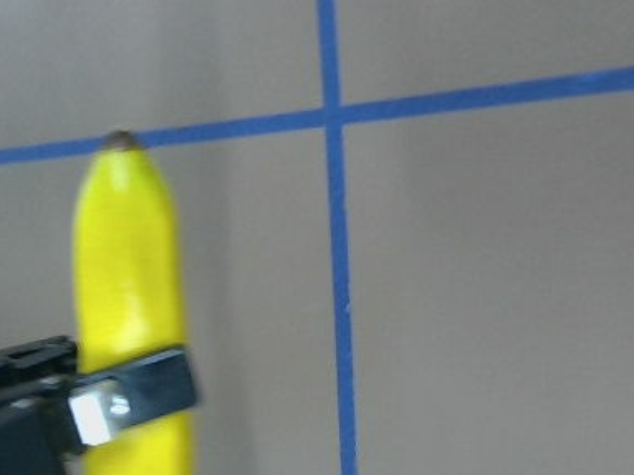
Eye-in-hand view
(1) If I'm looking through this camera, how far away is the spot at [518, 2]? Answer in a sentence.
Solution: The distance between the lens and the spot at [518, 2] is 0.378 meters.
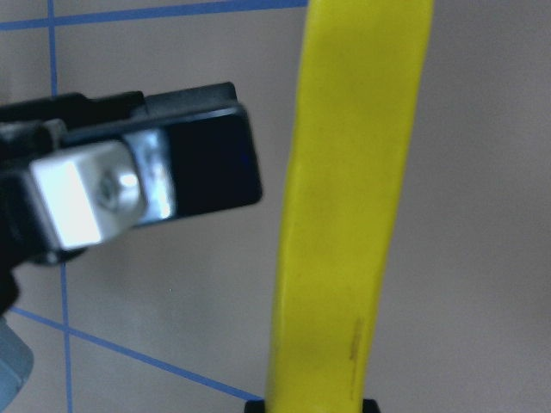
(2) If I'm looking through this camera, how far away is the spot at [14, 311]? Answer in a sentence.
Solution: The distance between the lens and the spot at [14, 311] is 0.599 meters.
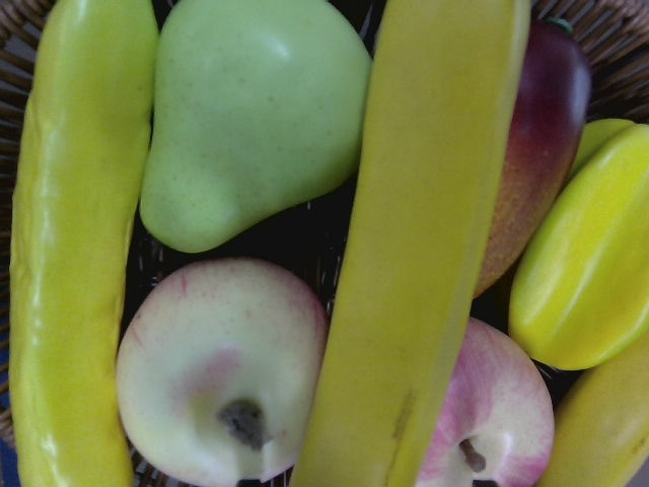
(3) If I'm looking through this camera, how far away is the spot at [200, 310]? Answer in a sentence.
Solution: The distance between the lens and the spot at [200, 310] is 0.150 meters.
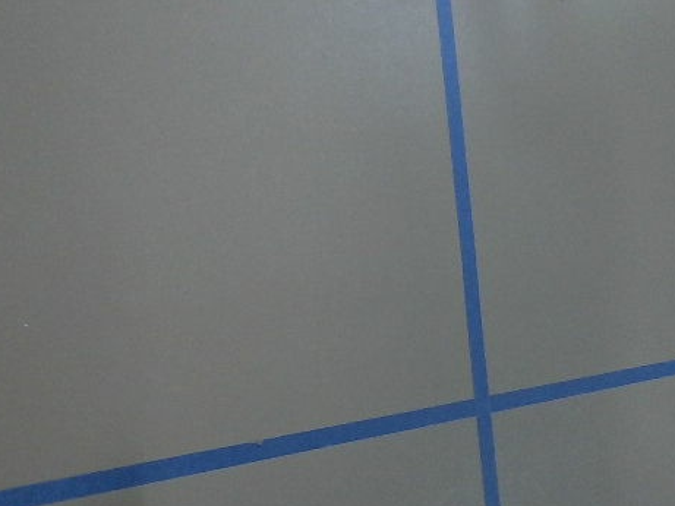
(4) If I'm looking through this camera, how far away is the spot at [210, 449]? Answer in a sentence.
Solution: The distance between the lens and the spot at [210, 449] is 0.330 meters.
